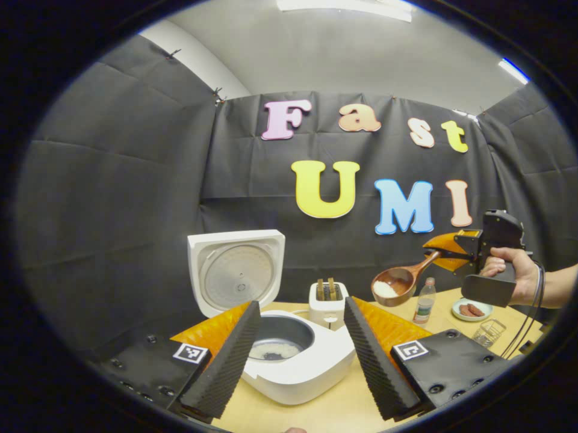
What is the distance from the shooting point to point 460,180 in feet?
2.708

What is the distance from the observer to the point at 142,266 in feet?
2.063

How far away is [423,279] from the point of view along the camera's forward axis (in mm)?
820

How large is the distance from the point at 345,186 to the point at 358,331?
0.933 meters

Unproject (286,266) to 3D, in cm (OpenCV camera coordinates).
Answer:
(-1.3, 29.3, 96.7)

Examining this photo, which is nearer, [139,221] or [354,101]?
[139,221]

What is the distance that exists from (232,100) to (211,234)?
4.034 feet

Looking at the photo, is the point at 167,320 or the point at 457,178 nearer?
the point at 167,320

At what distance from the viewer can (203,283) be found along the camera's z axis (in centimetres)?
37.8

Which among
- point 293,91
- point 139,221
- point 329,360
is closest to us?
point 329,360

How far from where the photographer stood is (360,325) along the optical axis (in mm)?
94

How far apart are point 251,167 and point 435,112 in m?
1.345

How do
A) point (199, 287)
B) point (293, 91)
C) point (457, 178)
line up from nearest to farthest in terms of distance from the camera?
point (199, 287) → point (457, 178) → point (293, 91)

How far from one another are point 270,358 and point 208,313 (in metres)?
0.229

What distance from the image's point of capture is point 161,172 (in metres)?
0.757

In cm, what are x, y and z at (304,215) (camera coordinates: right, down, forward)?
(8.1, -0.5, 97.2)

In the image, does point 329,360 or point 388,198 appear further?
point 388,198

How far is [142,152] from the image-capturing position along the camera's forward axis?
0.634 metres

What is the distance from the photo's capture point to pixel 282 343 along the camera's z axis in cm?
46.4

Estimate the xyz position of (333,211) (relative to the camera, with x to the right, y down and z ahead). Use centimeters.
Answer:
(22.5, -2.7, 95.8)

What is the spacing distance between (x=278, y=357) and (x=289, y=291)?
1.839ft

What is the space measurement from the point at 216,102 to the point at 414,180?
1.411 m

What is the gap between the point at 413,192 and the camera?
880mm
